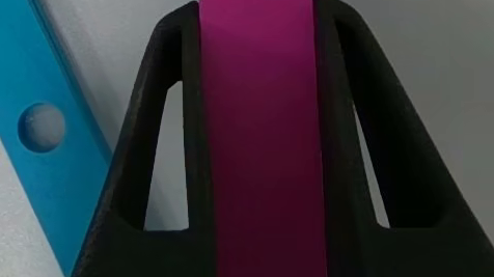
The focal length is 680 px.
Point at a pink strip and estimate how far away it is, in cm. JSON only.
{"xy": [259, 10], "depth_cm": 12.0}
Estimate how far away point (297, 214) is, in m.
0.114
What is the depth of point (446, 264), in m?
0.081
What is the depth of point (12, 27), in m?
0.141
